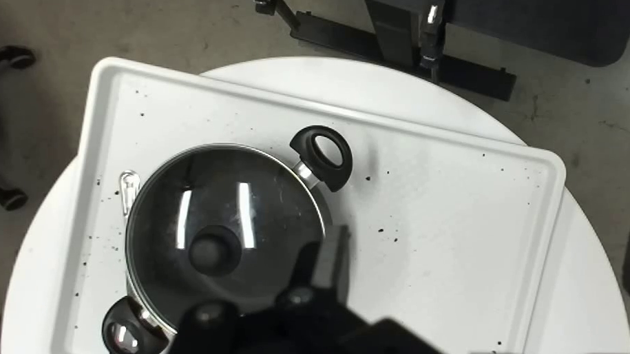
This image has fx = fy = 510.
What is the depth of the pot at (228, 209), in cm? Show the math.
Real size: about 32.0 cm
Opposite edges: (126, 273), (352, 163)
Apparent size = sqrt((352 - 126)^2 + (273 - 163)^2) = 251 px
Depth = focal length * real size / apparent size = 510 * 32.0 / 251 = 65.0 cm
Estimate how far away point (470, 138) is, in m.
0.685
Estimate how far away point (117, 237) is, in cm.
75.4
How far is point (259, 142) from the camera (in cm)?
72.2
